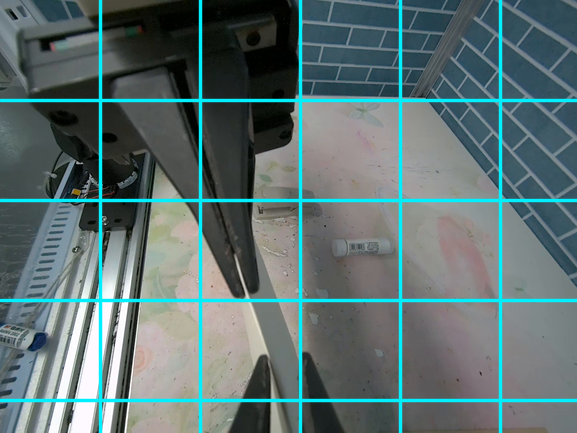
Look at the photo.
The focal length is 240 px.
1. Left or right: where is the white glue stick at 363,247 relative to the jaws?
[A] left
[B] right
B
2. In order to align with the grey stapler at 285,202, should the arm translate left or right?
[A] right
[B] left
A
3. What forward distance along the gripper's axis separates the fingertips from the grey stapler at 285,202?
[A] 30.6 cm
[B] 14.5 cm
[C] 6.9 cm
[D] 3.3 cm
A
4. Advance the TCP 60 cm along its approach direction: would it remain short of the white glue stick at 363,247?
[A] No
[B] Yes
A
